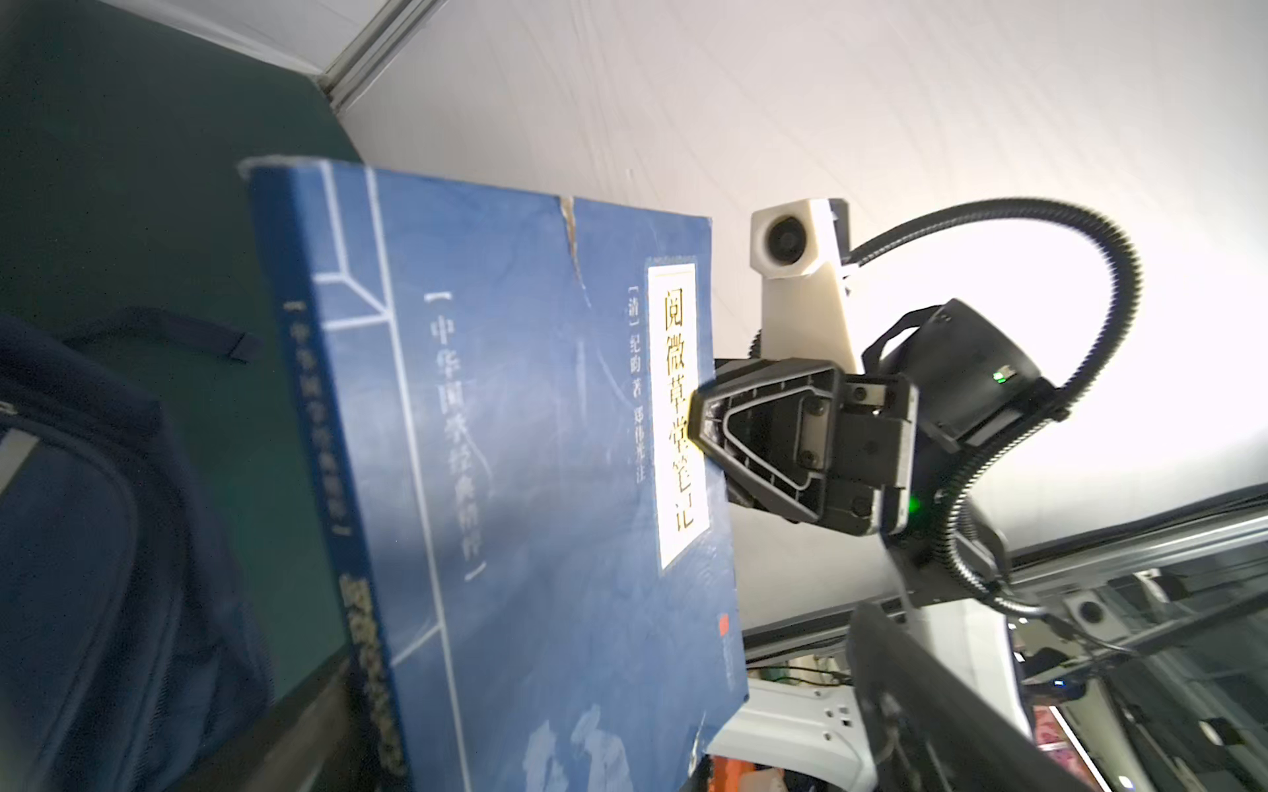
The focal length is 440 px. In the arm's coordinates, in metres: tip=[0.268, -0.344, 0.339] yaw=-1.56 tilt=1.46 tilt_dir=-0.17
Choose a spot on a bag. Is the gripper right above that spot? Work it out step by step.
Bag: pixel (134, 658)
Where the gripper would land: below the image
Offset right in the image ≈ -0.026 m
Offset up in the image ≈ 0.045 m
Image right, in the arm's axes = (cos(yaw), sin(yaw)) = (cos(-1.56), sin(-1.56)) = (0.011, -1.000)
Image up, in the arm's axes = (-sin(yaw), cos(yaw)) = (1.000, 0.011)
Move = offset right × image right + offset up × image up = -0.026 × (0.011, -1.000) + 0.045 × (1.000, 0.011) = (0.045, 0.026) m
Target = tip + move = (0.268, -0.344) + (0.045, 0.026) = (0.313, -0.318) m
Distance to move = √(0.045² + 0.026²) = 0.052 m
Lined up (within 0.02 m)? 0.052 ≥ 0.02, so no
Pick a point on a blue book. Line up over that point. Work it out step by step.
Blue book: pixel (495, 323)
Where the gripper would land: below the image
Offset right in the image ≈ -0.059 m
Offset up in the image ≈ 0.032 m
Image right, in the arm's axes = (cos(yaw), sin(yaw)) = (cos(-1.56), sin(-1.56)) = (0.011, -1.000)
Image up, in the arm's axes = (-sin(yaw), cos(yaw)) = (1.000, 0.011)
Move = offset right × image right + offset up × image up = -0.059 × (0.011, -1.000) + 0.032 × (1.000, 0.011) = (0.031, 0.059) m
Target = tip + move = (0.268, -0.344) + (0.031, 0.059) = (0.299, -0.285) m
Distance to move = √(0.031² + 0.059²) = 0.067 m
Lined up before moving (within 0.02 m)? 0.067 ≥ 0.02, so no
